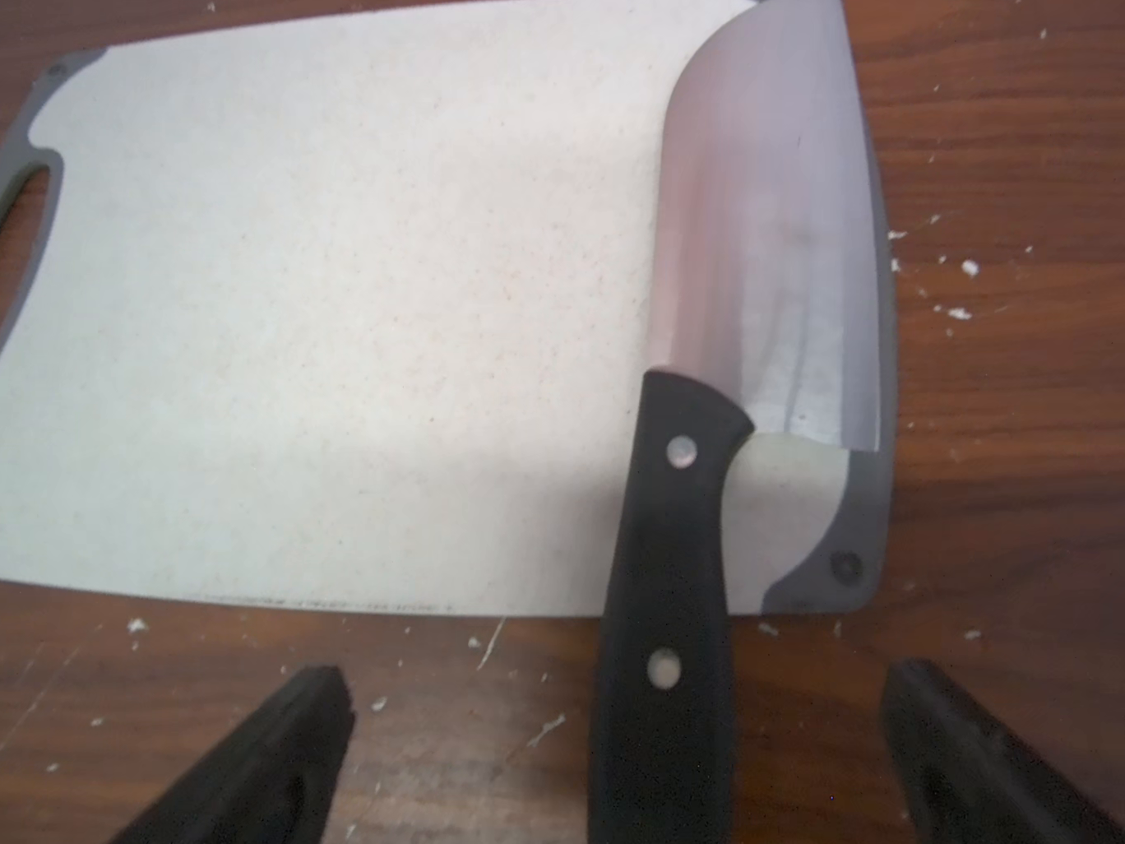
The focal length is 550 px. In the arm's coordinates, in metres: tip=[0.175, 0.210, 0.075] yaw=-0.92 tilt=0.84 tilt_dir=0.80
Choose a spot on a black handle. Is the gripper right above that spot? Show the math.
Black handle: pixel (658, 731)
Spot straight below the gripper: (629, 648)
Error right in the picture ≈ 0.006 m
Error up in the picture ≈ -0.016 m
Picture right, in the arm's axes = (cos(yaw), sin(yaw)) = (cos(-0.92), sin(-0.92)) = (0.606, -0.796)
Picture up, in the arm's axes = (-sin(yaw), cos(yaw)) = (0.796, 0.606)
Move = error right * picture right + error up * picture up = 0.006 * (0.606, -0.796) + (-0.016) * (0.796, 0.606) = (-0.009, -0.014) m
Target = tip + move = (0.175, 0.210) + (-0.009, -0.014) = (0.166, 0.196) m
Distance to move = sqrt((-0.009)^2 + (-0.014)^2) = 0.017 m
Lined up (within 0.02 m)? 0.017 < 0.02, so yes
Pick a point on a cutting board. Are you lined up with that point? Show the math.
Cutting board: pixel (302, 395)
Spot straight below the gripper: (629, 648)
Error right in the picture ≈ -0.114 m
Error up in the picture ≈ 0.071 m
Picture right, in the arm's axes = (cos(yaw), sin(yaw)) = (cos(-0.92), sin(-0.92)) = (0.606, -0.796)
Picture up, in the arm's axes = (-sin(yaw), cos(yaw)) = (0.796, 0.606)
Move = error right * picture right + error up * picture up = -0.114 * (0.606, -0.796) + 0.071 * (0.796, 0.606) = (-0.013, 0.134) m
Target = tip + move = (0.175, 0.210) + (-0.013, 0.134) = (0.162, 0.344) m
Distance to move = sqrt((-0.013)^2 + 0.134^2) = 0.135 m
Lined up (within 0.02 m)? 0.135 >= 0.02, so no
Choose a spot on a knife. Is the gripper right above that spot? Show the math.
Knife: pixel (762, 285)
Spot straight below the gripper: (629, 648)
Error right in the picture ≈ 0.044 m
Error up in the picture ≈ 0.099 m
Picture right, in the arm's axes = (cos(yaw), sin(yaw)) = (cos(-0.92), sin(-0.92)) = (0.606, -0.796)
Picture up, in the arm's axes = (-sin(yaw), cos(yaw)) = (0.796, 0.606)
Move = error right * picture right + error up * picture up = 0.044 * (0.606, -0.796) + 0.099 * (0.796, 0.606) = (0.105, 0.025) m
Target = tip + move = (0.175, 0.210) + (0.105, 0.025) = (0.280, 0.235) m
Distance to move = sqrt(0.105^2 + 0.025^2) = 0.108 m
Lined up (within 0.02 m)? 0.108 >= 0.02, so no
